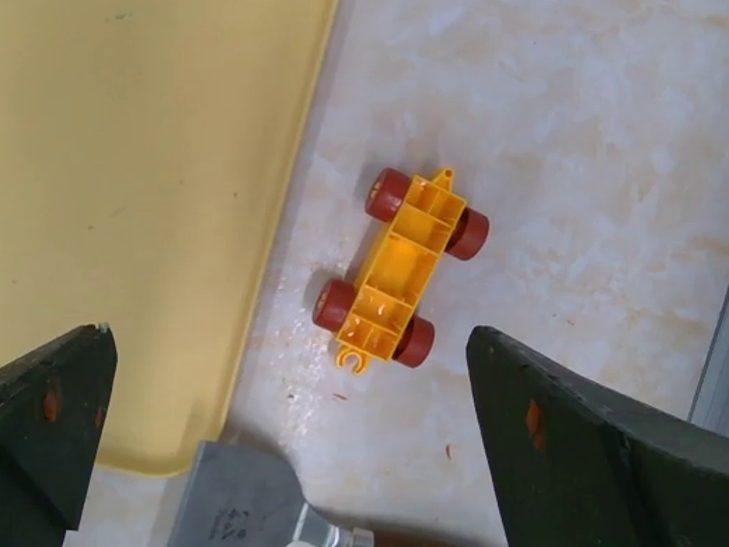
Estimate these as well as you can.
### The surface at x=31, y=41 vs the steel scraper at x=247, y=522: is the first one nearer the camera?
Yep

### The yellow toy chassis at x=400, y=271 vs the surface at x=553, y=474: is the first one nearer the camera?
Nope

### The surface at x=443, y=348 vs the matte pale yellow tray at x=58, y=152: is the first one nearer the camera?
Nope

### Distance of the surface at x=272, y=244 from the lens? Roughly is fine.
About 13 in.

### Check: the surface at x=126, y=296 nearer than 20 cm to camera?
Nope

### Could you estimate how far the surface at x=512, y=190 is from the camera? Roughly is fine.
I'd estimate 14 in.

